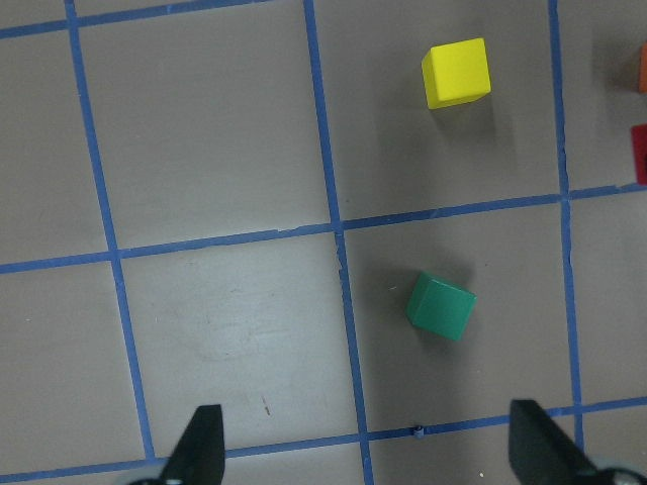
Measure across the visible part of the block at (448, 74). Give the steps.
Real size ≈ 5.9 cm
Endpoints: (424, 79), (487, 67)
Size in the image = √((487 - 424)² + (79 - 67)²) = 64 px
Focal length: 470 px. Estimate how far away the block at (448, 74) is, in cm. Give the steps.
Distance from the camera = focal length × real size / size in the image = 470 × 5.9 / 64 = 43.3 cm
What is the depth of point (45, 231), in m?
0.494
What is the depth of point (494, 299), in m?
0.506
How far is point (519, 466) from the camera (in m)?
0.138
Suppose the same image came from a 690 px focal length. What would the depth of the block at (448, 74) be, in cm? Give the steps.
Distance from the camera = focal length × real size / size in the image = 690 × 5.9 / 64 = 63.6 cm
